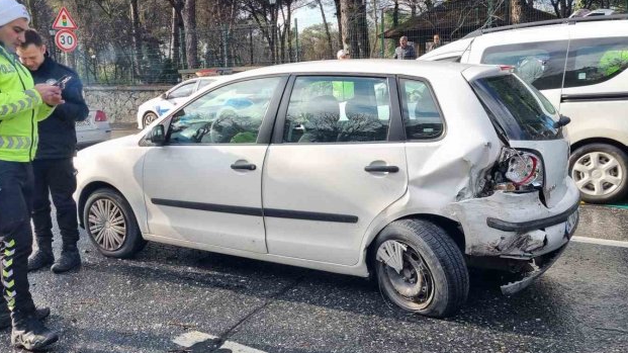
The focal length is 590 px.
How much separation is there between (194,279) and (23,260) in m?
1.35

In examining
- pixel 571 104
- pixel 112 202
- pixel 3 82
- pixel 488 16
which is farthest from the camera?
pixel 488 16

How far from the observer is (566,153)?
157 inches

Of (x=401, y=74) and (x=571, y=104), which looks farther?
(x=571, y=104)

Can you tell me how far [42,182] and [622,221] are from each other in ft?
17.4

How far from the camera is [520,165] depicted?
3.48 m

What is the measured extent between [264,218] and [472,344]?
5.16 feet

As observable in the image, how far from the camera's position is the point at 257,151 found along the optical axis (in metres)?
4.04

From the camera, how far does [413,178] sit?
353cm

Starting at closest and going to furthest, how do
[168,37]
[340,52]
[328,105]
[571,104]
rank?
[328,105] → [571,104] → [340,52] → [168,37]

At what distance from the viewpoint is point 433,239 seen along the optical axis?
11.5 feet

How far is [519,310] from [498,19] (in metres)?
13.1

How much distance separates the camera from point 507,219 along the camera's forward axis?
341cm

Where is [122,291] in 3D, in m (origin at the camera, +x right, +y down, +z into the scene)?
(-1.40, 0.85, 4.25)

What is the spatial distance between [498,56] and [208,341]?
16.2 feet

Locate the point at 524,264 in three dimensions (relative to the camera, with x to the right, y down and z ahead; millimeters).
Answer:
(1287, 539, 3627)

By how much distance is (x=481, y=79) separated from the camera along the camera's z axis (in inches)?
147

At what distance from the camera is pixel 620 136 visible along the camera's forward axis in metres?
6.20

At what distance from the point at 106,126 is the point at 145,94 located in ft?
20.4

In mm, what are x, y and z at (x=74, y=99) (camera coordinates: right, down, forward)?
(-1839, -590, 4452)

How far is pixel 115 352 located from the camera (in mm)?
3314

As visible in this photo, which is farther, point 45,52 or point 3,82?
point 45,52

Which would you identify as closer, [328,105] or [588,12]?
[328,105]
